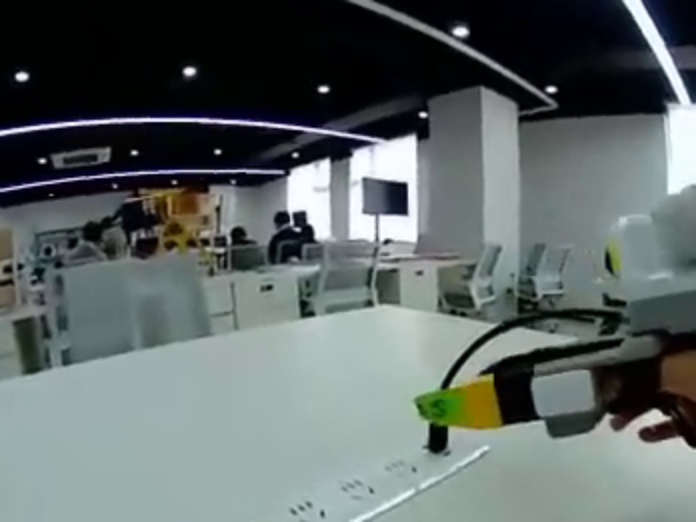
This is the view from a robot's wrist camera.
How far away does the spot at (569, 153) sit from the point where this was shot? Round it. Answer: Around 15 ft
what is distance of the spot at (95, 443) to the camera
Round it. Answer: Around 1 ft
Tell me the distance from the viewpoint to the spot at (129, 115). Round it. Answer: Around 14 ft
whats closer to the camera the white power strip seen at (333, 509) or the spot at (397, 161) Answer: The white power strip seen at (333, 509)
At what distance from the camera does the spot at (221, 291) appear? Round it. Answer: Around 7 ft
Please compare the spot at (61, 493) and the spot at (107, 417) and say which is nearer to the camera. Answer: The spot at (61, 493)
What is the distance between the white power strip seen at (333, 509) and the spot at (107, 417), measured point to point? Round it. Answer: Around 1 ft
